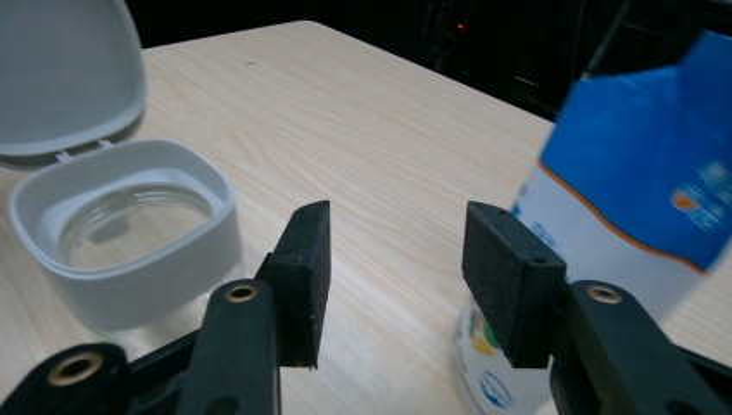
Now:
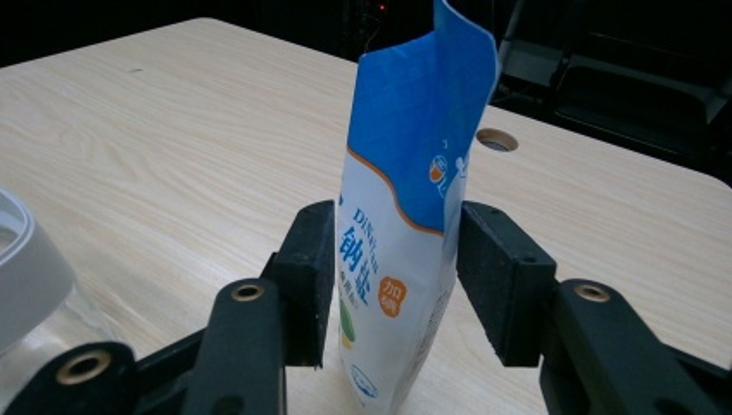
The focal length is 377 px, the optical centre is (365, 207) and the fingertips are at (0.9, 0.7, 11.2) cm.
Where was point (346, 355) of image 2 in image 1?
[476, 361]
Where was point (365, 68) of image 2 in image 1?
[581, 94]
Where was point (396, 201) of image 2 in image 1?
[602, 224]
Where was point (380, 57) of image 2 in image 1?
[604, 85]
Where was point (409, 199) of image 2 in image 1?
[634, 222]
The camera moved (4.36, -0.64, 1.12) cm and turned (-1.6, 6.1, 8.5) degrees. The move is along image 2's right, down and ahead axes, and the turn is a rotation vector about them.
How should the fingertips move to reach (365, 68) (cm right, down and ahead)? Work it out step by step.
Match in image 1: (581, 94)
Lens distortion: small
Without the rotation = (581, 94) rotated by (1.6, -6.1, -8.5) degrees = (514, 62)
Disparity in x = 514 − 365 = 149 px
Pixels from centre = 514 − 365 = 149 px
Depth = (focal length × move right − pixels from centre × move ahead) ÷ disparity = (377 × 4.36 − 149 × 1.12) ÷ 149 = (1643.72 − 166.88) ÷ 149 = 1476.84 ÷ 149 = 9.9 cm
Right of the camera = (x − centre x) × depth ÷ focal length = (365 − 365) × 9.9 ÷ 377 = 0.0 cm
Down from the camera = (y − centre y) × depth ÷ focal length = (68 − 207) × 9.9 ÷ 377 = -3.7 cm
From the fingertips = (right, down, depth) − fingertips = (0.0, -3.7, 9.9) − (0.9, 0.7, 11.2) = (-0.9, -4.4, -1.3) cm
Between the fingers? no
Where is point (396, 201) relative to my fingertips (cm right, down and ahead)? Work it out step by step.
Match in image 1: (602, 224)
Lens distortion: small
Without the rotation = (602, 224) rotated by (1.6, -6.1, -8.5) degrees = (549, 182)
Disparity in x = 549 − 396 = 153 px
Pixels from centre = 549 − 365 = 184 px
Depth = (focal length × move right − pixels from centre × move ahead) ÷ disparity = (377 × 4.36 − 184 × 1.12) ÷ 153 = (1643.72 − 206.08) ÷ 153 = 1437.64 ÷ 153 = 9.4 cm
Right of the camera = (x − centre x) × depth ÷ focal length = (396 − 365) × 9.4 ÷ 377 = 0.8 cm
Down from the camera = (y − centre y) × depth ÷ focal length = (201 − 207) × 9.4 ÷ 377 = -0.1 cm
From the fingertips = (right, down, depth) − fingertips = (0.8, -0.1, 9.4) − (0.9, 0.7, 11.2) = (-0.1, -0.8, -1.8) cm
Between the fingers? maybe
